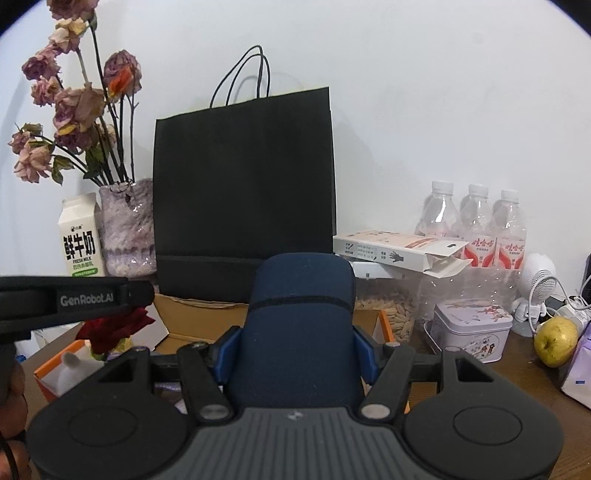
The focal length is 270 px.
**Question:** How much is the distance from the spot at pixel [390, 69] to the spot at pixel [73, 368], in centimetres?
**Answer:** Best guess: 53.9cm.

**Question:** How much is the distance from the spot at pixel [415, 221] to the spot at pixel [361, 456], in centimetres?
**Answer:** Best guess: 41.1cm.

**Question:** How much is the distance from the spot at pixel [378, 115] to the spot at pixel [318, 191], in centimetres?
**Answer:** Best guess: 19.3cm.

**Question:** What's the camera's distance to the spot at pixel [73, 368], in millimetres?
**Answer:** Looks like 155mm.

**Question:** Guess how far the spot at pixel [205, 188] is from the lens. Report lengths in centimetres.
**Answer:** Close to 32.6cm.

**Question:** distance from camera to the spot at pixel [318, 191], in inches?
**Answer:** That's 11.4in.

